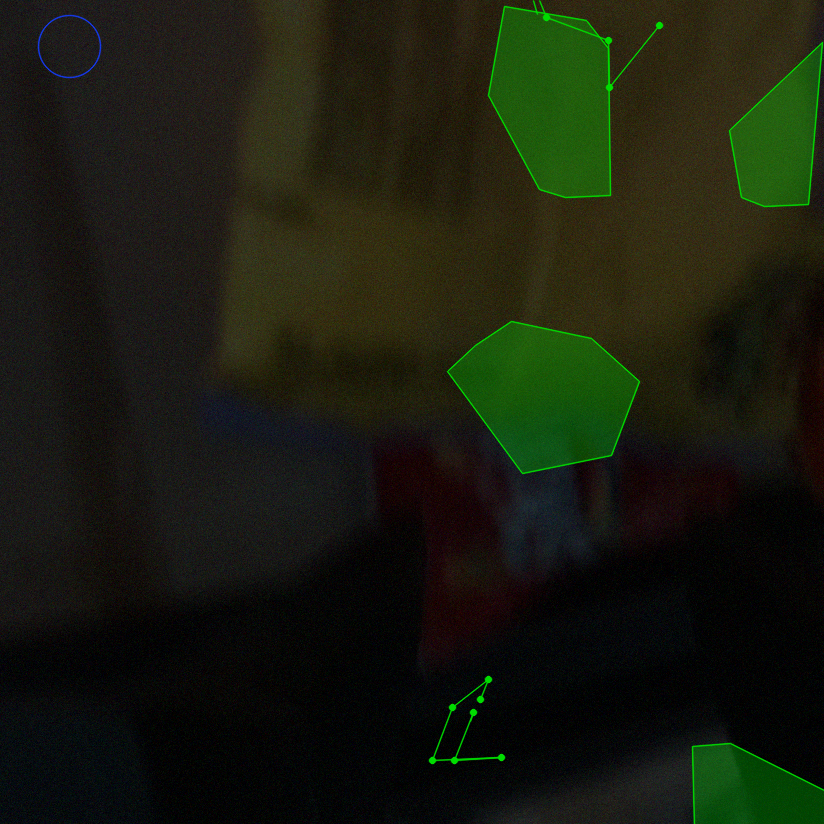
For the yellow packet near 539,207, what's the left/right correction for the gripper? left by 0.6 centimeters
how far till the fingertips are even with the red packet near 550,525 roughly 0.8 centimeters
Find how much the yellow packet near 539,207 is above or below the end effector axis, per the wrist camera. up by 5.0 centimeters
